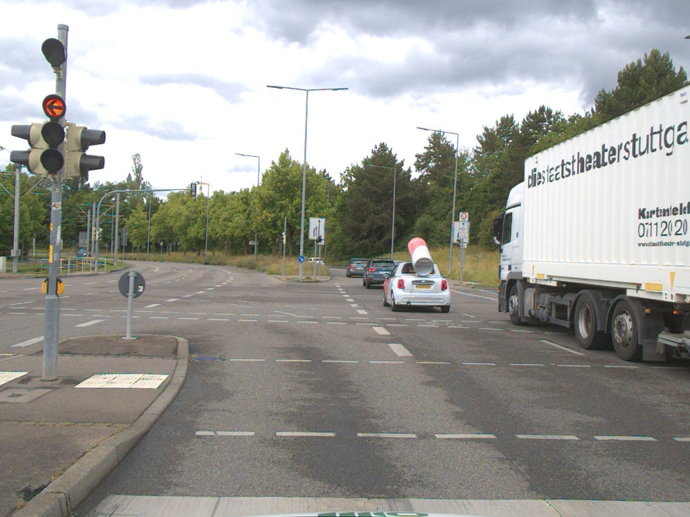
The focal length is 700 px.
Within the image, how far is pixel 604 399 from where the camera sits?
780 centimetres

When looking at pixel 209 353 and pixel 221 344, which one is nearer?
pixel 209 353

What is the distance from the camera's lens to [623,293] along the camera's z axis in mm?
11665

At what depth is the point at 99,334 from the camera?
12.7m

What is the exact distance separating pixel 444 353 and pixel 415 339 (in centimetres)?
184

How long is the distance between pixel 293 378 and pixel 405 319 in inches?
357

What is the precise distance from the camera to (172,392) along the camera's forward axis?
7.47 m

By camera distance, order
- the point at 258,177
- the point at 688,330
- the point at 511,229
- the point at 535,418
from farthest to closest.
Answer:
1. the point at 258,177
2. the point at 511,229
3. the point at 688,330
4. the point at 535,418

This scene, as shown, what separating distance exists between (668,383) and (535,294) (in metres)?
6.58

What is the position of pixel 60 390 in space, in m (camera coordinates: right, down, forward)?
(-3.07, 1.36, 7.47)

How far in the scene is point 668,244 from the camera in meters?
9.52

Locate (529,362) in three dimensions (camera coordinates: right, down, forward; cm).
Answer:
(273, 146, 1034)

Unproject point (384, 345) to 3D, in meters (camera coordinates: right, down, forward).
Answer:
(0.69, 1.43, 11.99)

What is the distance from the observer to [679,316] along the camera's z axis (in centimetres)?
1011

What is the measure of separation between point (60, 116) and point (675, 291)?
26.0 ft

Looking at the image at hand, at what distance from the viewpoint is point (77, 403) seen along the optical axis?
22.5 feet

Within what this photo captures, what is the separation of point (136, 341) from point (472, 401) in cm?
563

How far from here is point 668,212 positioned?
951 cm

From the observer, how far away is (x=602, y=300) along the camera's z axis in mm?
11722

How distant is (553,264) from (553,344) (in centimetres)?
195

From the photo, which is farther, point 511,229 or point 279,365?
point 511,229

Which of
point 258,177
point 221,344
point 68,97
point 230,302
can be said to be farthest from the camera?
point 258,177

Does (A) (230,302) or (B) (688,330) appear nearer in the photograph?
(B) (688,330)
